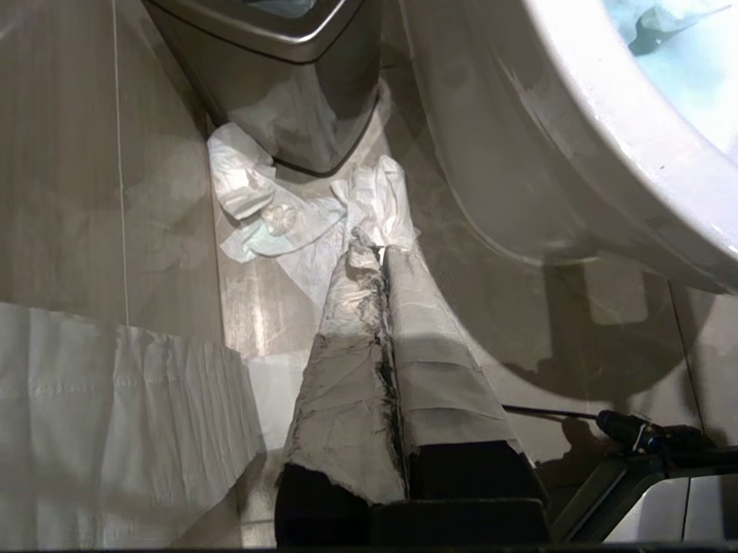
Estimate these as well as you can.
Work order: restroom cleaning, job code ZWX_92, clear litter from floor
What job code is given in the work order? The job code is ZWX_92.
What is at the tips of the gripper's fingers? Crumpled white tissue or paper
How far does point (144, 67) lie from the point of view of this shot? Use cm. 52.8
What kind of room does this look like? It looks like a bathroom with a tiled floor.
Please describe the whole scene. A gripper with two long, pale, worn-looking fingers reaches down towards crumpled white tissue or paper on a tiled floor. A shiny grey bin stands just beyond it, and a white toilet with bluish water is on the right. A pale, pleated piece of material is at the lower left.
